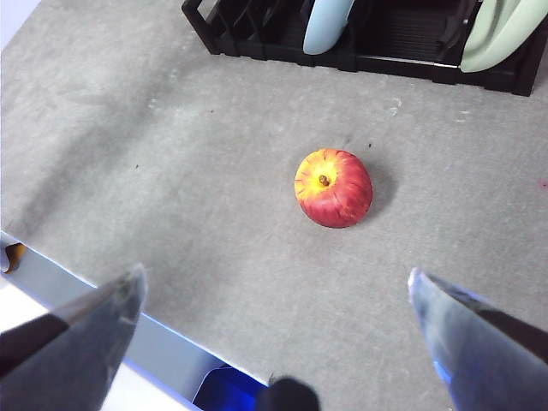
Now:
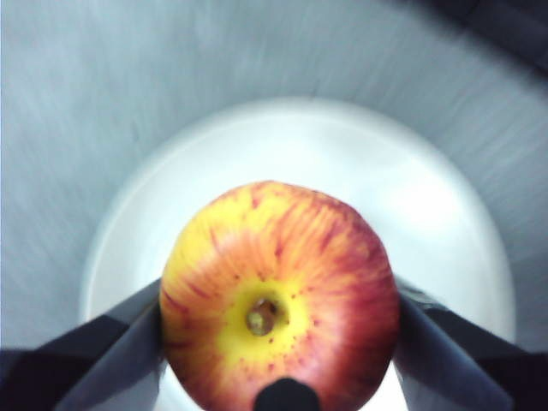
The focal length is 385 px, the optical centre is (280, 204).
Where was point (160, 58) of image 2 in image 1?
[144, 128]
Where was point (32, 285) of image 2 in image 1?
[113, 245]
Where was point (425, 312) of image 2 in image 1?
on the gripper
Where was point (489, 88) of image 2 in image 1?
[293, 76]
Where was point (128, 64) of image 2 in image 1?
[130, 137]
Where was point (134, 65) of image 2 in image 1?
[133, 136]
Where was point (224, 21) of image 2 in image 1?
[169, 100]
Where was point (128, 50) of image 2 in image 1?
[128, 131]
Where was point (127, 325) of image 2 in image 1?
on the gripper
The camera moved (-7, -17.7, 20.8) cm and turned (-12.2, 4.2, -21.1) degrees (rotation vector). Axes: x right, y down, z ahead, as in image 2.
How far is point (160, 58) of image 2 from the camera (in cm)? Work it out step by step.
Same point in image 1: (144, 128)
Lens distortion: small
Corrected for the turn = (144, 128) rotated by (12.2, -4.2, 21.1) degrees = (156, -20)
Parallax in y = -20 - 58 = -78 px
Pixels from centre = -20 - 204 = -224 px
Depth = (focal length * move down - pixels from centre * move ahead) / parallax = (385 * (-17.7) - (-224) * 20.8) / (-78) = (-6814.5 - (-4659.2)) / (-78) = -2155.3 / (-78) = 27.6 cm
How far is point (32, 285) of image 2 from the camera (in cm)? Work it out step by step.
Same point in image 1: (113, 245)
Lens distortion: small
Corrected for the turn = (113, 245) rotated by (12.2, -4.2, 21.1) degrees = (87, 93)
Parallax in y = 93 - 285 = -192 px
Pixels from centre = 93 - 204 = -111 px
Depth = (focal length * move down - pixels from centre * move ahead) / parallax = (385 * (-17.7) - (-111) * 20.8) / (-192) = (-6814.5 - (-2308.8)) / (-192) = -4505.7 / (-192) = 23.5 cm
